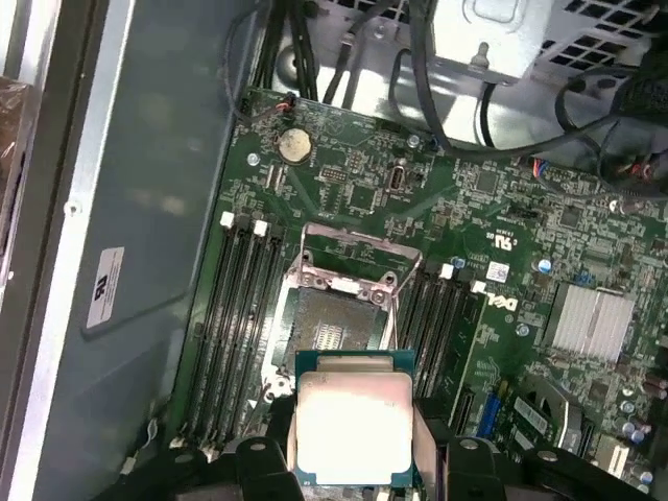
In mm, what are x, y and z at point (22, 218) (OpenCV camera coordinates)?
(-87, -10, 114)

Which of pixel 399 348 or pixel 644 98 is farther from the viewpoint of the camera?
pixel 399 348

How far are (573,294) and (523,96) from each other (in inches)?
5.25

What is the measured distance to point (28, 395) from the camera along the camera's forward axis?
119 millimetres

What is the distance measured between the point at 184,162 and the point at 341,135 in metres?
0.103

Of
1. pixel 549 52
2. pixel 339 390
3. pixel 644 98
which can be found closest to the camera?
pixel 339 390

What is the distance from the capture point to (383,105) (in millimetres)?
272

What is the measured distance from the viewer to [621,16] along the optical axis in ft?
0.664

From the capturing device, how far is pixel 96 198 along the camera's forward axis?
11.8cm

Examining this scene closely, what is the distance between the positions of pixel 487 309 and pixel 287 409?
0.580ft

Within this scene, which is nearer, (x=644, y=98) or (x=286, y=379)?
(x=644, y=98)

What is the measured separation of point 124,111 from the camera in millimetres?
134

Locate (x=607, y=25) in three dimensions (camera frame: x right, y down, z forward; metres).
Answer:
(0.143, -0.120, 0.213)

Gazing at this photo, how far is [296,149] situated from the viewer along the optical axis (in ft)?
0.838

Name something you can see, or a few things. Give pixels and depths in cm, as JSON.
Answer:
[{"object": "finned heatsink", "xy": [595, 318], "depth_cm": 25.7}, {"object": "socket", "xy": [332, 327], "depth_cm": 26.6}, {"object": "cpu", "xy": [354, 423], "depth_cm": 14.6}]

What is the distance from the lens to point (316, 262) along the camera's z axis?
0.877 feet

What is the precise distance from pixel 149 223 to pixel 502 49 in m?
0.171

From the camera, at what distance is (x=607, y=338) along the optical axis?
0.258m
